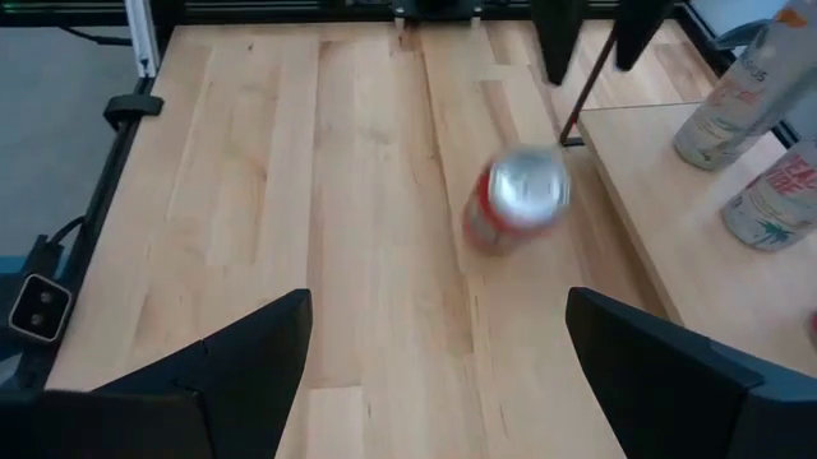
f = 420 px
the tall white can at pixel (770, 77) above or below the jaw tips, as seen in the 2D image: Above
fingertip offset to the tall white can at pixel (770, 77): Right by 268 millimetres; up by 57 millimetres; forward by 242 millimetres
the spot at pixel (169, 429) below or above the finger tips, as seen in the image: Below
